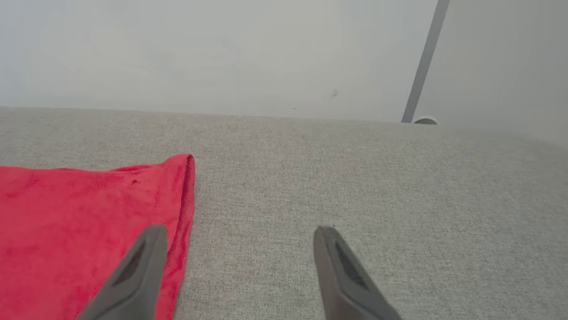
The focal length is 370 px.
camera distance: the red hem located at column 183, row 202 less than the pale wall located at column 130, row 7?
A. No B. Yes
B
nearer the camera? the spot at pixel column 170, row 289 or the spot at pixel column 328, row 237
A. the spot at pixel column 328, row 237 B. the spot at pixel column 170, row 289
A
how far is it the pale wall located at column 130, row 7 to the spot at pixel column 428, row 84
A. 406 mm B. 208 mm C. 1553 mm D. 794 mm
A
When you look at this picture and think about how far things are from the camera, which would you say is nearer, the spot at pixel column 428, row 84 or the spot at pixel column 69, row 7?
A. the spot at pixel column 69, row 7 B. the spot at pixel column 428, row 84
A
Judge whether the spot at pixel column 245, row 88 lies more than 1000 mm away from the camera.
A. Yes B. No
B
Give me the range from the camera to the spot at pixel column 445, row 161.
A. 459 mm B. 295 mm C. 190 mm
B
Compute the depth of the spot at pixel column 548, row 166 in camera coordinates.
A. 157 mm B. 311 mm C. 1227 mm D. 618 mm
B
